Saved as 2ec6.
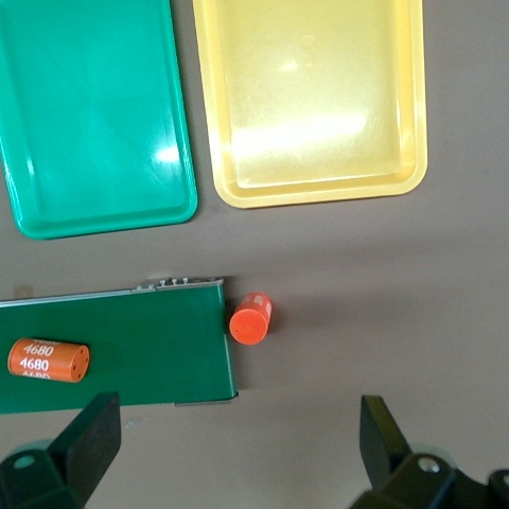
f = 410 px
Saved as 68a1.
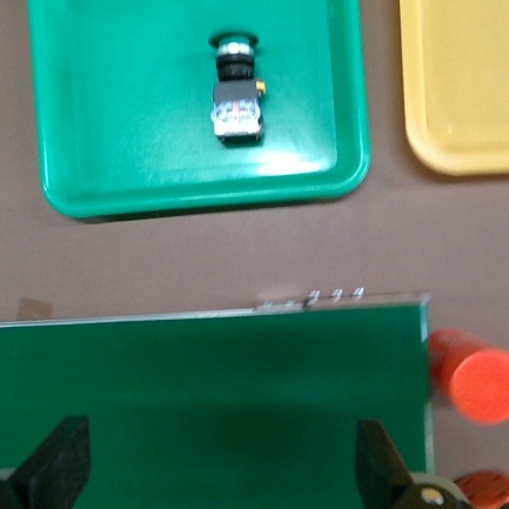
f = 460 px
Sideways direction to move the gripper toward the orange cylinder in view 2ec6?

left

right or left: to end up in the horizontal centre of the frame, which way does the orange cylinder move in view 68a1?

left

